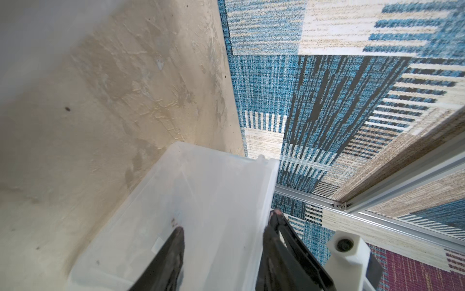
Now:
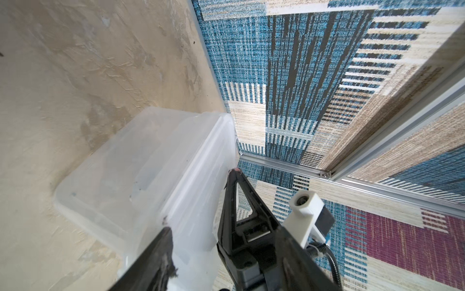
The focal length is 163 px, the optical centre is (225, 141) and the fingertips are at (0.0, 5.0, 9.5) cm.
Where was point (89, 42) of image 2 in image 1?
[144, 87]
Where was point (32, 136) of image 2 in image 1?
[81, 192]
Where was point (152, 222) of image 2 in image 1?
out of view
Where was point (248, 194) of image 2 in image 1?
[291, 240]
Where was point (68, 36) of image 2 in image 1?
[128, 83]
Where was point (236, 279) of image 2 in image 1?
out of view
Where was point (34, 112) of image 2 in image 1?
[87, 165]
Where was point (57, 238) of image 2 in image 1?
out of view
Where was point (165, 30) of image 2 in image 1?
[205, 67]
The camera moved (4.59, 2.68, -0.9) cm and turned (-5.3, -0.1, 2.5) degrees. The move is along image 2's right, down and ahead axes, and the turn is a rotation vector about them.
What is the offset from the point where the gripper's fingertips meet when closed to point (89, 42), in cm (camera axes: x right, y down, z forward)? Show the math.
Same point in image 1: (144, 87)
Lens distortion: small
Corrected for the turn = (144, 87) rotated by (5.3, 0.1, -2.5) degrees = (139, 74)
Shift in x = 139 - 89 = 50 px
Pixels from centre = 139 - 225 = -86 px
Depth = (focal length * move right - pixels from centre * move ahead) / shift = (163 * 4.59 - (-86) * (-0.9)) / 50 = (748.17 - 77.4) / 50 = 670.77 / 50 = 13.4 cm
Right of the camera ~ -11.2 cm
Down from the camera ~ -7.6 cm
From the fingertips = (right, down, depth) - fingertips = (-11.2, -7.6, 13.4) - (0.0, 5.0, 9.5) = (-11.2, -12.6, 3.9) cm
Between the fingers? no
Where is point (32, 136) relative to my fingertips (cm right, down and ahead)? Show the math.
Same point in image 1: (81, 192)
Lens distortion: small
Corrected for the turn = (81, 192) rotated by (5.3, 0.1, -2.5) degrees = (87, 182)
Shift in x = 87 - 32 = 55 px
Pixels from centre = 87 - 225 = -138 px
Depth = (focal length * move right - pixels from centre * move ahead) / shift = (163 * 4.59 - (-138) * (-0.9)) / 55 = (748.17 - 124.2) / 55 = 623.97 / 55 = 11.3 cm
Right of the camera = (x - centre x) * depth / focal length = (32 - 225) * 11.3 / 163 = -13.4 cm
Down from the camera = (y - centre y) * depth / focal length = (136 - 141) * 11.3 / 163 = -0.3 cm
From the fingertips = (right, down, depth) - fingertips = (-13.4, -0.3, 11.3) - (0.0, 5.0, 9.5) = (-13.4, -5.3, 1.8) cm
Between the fingers? no
